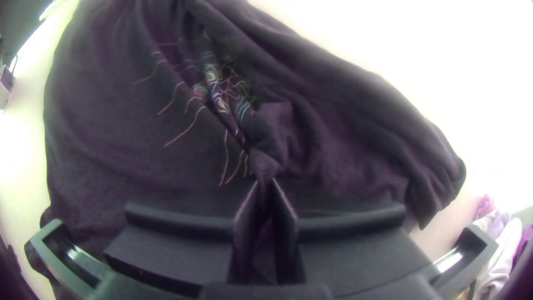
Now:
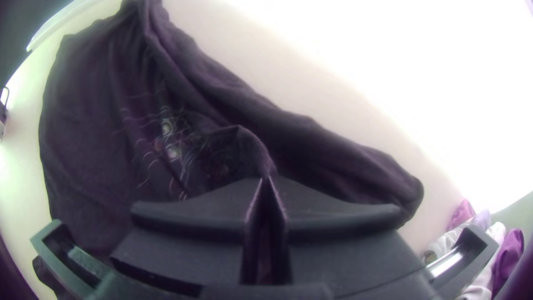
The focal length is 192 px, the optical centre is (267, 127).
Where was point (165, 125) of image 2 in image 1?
[209, 70]
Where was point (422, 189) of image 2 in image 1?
[464, 169]
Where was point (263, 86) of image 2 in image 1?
[318, 43]
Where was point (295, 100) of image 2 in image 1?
[350, 62]
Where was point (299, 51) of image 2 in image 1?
[347, 18]
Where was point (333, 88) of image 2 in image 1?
[382, 57]
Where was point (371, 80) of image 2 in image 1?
[412, 58]
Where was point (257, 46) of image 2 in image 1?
[306, 7]
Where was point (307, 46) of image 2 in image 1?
[353, 15]
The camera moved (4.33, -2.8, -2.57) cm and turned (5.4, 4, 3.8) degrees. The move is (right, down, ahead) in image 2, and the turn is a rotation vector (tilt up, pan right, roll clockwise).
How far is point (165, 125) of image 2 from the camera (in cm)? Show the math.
Match in image 1: (209, 70)
Lens distortion: too large to triangulate
Depth by eye ≈ 17.5 cm
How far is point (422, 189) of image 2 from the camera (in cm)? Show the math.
Match in image 1: (464, 169)
Lens distortion: too large to triangulate
Depth by eye ≈ 16.0 cm
